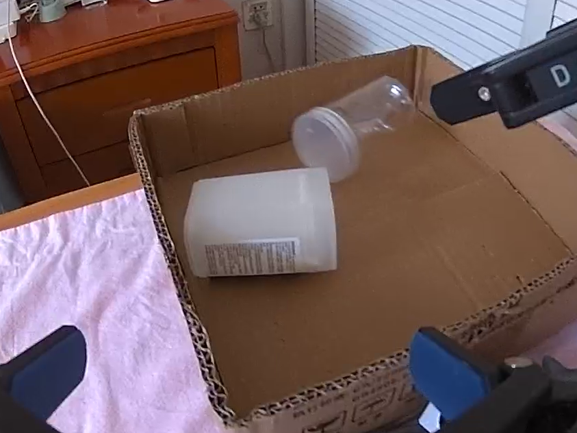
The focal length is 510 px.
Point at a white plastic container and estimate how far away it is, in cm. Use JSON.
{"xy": [248, 224], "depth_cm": 27.7}
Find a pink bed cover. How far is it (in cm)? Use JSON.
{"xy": [88, 268], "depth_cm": 34.2}
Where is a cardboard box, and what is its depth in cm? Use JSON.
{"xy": [480, 230], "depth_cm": 31.3}
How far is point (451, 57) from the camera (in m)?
0.86
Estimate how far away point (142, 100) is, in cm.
91.5
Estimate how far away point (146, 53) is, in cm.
85.8
